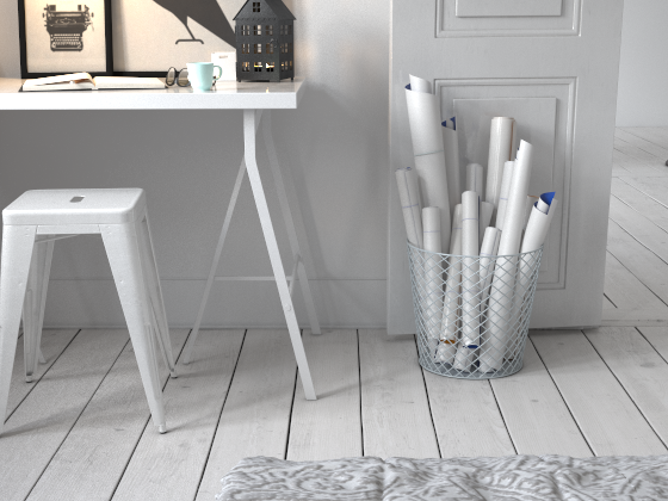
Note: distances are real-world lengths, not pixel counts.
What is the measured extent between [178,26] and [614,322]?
1619 millimetres

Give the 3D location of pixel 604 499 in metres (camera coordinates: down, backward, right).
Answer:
(0.19, -0.80, 0.21)

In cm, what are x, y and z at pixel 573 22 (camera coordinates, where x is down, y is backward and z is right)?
(-64, -304, 68)

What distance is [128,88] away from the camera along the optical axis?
2603 mm

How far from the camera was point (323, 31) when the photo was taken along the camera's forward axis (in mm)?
3120

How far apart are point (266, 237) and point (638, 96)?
6969mm

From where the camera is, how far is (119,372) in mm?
2903

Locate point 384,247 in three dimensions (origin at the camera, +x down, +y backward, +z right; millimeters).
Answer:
(-8, -3258, 156)

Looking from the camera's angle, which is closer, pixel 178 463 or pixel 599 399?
pixel 178 463

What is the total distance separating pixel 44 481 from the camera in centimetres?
222

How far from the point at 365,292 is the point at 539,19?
954 mm

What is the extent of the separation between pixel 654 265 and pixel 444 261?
4.94 feet

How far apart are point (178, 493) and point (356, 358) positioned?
0.96 meters

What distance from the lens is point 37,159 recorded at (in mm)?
3210

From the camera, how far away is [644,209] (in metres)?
5.27

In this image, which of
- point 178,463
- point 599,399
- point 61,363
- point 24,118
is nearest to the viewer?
point 178,463

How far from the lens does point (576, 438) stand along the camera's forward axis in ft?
8.04

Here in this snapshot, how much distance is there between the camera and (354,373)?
289 centimetres

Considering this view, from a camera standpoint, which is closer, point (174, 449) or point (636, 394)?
point (174, 449)

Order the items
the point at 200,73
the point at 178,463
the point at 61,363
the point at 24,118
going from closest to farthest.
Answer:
the point at 178,463, the point at 200,73, the point at 61,363, the point at 24,118

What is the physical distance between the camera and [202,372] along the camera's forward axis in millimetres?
2903

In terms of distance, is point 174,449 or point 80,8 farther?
point 80,8

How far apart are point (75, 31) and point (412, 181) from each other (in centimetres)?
104
